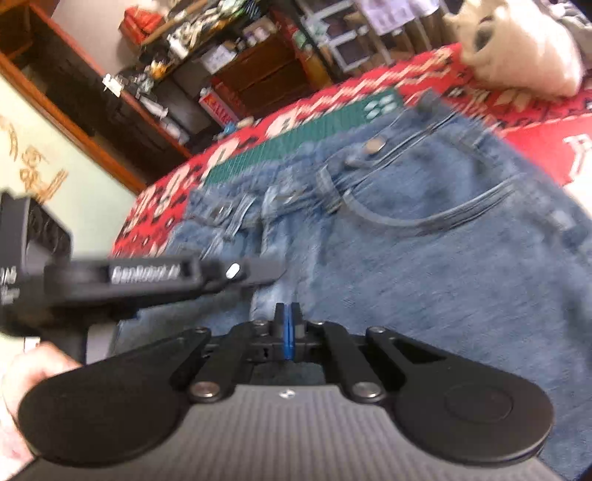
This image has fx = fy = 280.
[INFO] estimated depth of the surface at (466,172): 15.2 centimetres
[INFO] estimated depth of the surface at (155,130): 171.7 centimetres
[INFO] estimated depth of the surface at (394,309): 13.7 centimetres
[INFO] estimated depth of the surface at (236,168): 36.6 centimetres
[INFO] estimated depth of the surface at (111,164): 135.9 centimetres
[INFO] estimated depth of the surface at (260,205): 26.0 centimetres
